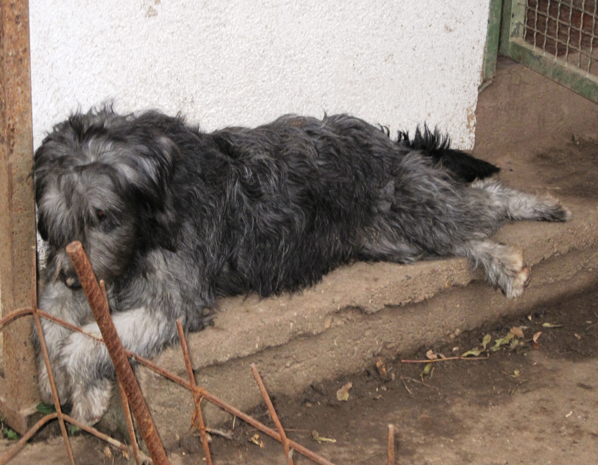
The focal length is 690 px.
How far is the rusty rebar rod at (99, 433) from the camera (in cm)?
260.2
